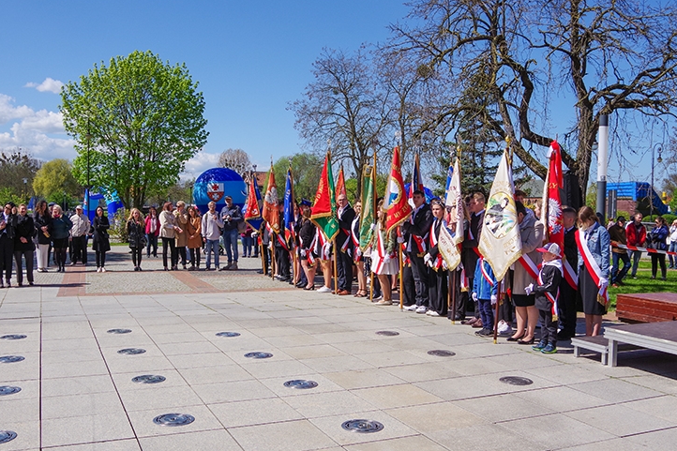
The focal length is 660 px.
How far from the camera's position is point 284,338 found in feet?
29.5

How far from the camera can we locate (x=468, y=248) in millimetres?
9842

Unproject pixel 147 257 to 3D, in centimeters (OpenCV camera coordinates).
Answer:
(-697, 117, 2380)

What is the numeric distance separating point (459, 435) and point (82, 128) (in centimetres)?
3944

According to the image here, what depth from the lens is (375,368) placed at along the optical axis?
732cm

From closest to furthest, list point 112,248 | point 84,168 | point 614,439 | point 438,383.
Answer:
point 614,439 < point 438,383 < point 112,248 < point 84,168

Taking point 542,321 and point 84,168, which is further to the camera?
point 84,168

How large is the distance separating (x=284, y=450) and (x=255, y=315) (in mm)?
6261

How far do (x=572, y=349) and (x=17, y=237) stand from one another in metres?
11.6

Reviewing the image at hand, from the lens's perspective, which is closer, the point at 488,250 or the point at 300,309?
the point at 488,250

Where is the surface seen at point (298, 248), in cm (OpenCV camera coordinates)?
(-92, 52, 1501)

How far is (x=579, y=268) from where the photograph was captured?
28.0 ft

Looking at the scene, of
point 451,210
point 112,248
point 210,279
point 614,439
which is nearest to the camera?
point 614,439

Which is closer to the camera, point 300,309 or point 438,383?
point 438,383

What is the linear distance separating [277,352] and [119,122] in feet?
117

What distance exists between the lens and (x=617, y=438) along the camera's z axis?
16.8 ft

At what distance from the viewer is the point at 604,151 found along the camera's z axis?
1108 centimetres

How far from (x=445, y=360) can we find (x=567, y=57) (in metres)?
8.94

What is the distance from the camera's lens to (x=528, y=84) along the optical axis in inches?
569

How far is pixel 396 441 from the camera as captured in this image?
5.00 m

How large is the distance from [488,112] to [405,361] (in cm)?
847

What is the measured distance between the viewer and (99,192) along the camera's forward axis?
43.0 meters

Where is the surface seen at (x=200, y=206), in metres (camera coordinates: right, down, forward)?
(-7.18, -0.97, 33.96)
